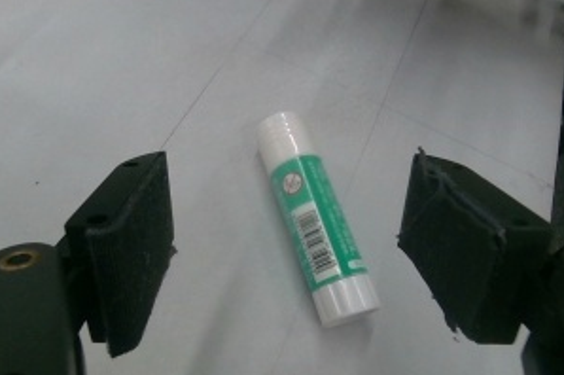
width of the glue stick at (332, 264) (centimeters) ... 2.3
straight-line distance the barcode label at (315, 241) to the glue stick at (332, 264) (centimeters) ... 1.2
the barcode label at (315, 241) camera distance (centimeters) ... 16.5
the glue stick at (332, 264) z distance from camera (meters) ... 0.160
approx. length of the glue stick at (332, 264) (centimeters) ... 9.6
